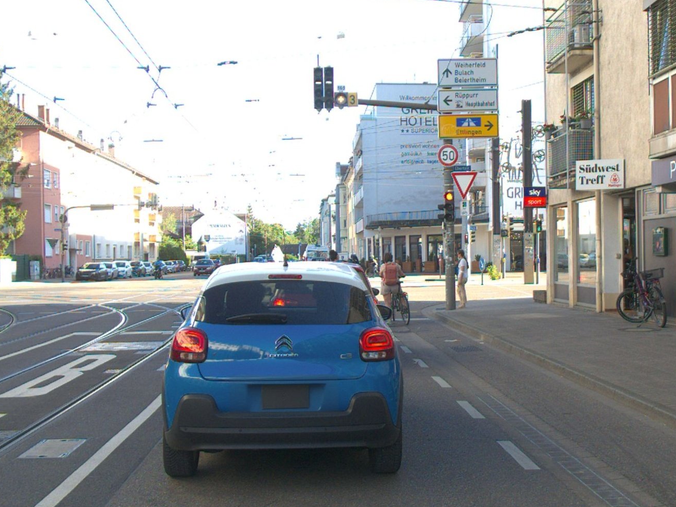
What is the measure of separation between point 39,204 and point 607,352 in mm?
64749

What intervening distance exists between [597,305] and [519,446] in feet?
41.9

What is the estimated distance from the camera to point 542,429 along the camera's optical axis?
7.63 m

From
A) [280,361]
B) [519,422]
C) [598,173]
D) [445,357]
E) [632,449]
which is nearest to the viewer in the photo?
[280,361]

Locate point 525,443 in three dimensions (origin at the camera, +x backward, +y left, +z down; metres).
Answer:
(-6.97, -1.58, 1.53)

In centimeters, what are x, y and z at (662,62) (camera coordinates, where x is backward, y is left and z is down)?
(-1437, -568, -318)

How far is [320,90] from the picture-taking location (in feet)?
75.6

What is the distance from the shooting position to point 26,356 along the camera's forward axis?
1326 cm

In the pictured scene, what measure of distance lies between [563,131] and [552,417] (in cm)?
1440

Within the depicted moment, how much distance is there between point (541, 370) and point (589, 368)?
3.45ft

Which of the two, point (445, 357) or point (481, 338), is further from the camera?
point (481, 338)

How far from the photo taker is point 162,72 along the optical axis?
18375 mm

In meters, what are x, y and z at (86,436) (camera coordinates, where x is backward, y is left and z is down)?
(-7.38, 2.19, 1.52)

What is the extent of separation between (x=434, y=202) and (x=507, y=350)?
6092 cm

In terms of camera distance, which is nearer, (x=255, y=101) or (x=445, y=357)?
(x=445, y=357)

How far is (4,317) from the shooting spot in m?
23.2

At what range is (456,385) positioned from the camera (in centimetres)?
1028

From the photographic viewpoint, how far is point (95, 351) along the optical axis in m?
14.0

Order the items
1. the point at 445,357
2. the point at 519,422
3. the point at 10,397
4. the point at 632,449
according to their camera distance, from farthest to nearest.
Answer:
the point at 445,357 > the point at 10,397 > the point at 519,422 > the point at 632,449

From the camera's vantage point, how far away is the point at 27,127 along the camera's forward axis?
227ft

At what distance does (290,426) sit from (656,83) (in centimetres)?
1142

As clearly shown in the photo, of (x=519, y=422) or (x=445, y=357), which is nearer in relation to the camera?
(x=519, y=422)

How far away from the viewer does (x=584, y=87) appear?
2051cm
